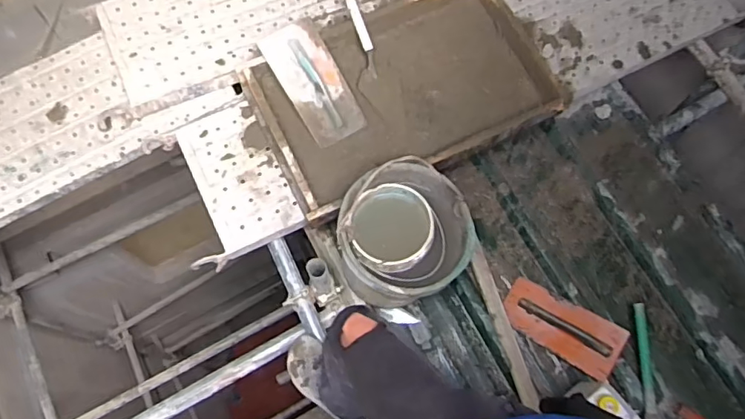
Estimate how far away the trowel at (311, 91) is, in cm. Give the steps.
Edge pixels: (281, 28), (344, 138)
Real size ≈ 33.7 cm
Apparent size = √((344 - 281)² + (138 - 28)²) = 127 px
Focal length ≈ 550 px
Distance from the camera = focal length · real size / apparent size = 550 · 33.7 / 127 = 145.9 cm
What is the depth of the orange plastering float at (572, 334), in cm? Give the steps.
Edge pixels: (504, 298), (619, 357)
Real size ≈ 33.7 cm
Apparent size = √((619 - 504)² + (357 - 298)²) = 129 px
Distance from the camera = focal length · real size / apparent size = 550 · 33.7 / 129 = 143.7 cm
